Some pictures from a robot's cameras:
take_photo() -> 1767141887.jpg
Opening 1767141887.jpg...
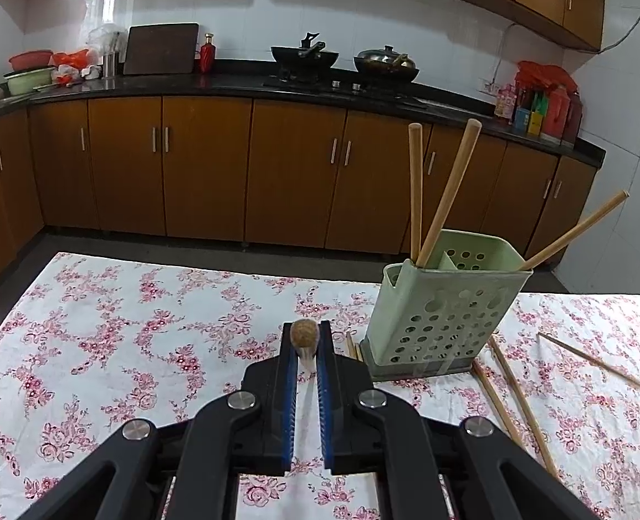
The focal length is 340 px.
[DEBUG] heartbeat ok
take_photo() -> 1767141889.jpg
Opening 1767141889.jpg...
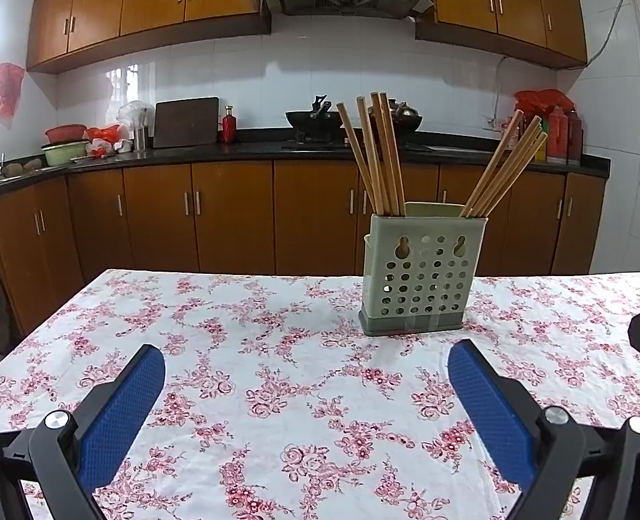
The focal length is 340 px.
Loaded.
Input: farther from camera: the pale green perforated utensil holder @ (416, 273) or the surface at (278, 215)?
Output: surface at (278, 215)
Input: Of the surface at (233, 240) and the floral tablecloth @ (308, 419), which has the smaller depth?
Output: floral tablecloth @ (308, 419)
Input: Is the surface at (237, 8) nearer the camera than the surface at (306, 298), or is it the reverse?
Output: surface at (306, 298)
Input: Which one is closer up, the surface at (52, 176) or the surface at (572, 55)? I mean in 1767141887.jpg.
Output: surface at (52, 176)
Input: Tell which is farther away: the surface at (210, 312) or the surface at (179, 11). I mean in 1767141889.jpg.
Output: surface at (179, 11)
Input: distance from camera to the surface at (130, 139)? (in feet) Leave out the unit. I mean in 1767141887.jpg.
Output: 4.0
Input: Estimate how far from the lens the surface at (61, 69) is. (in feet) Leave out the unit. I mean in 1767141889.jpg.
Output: 5.2
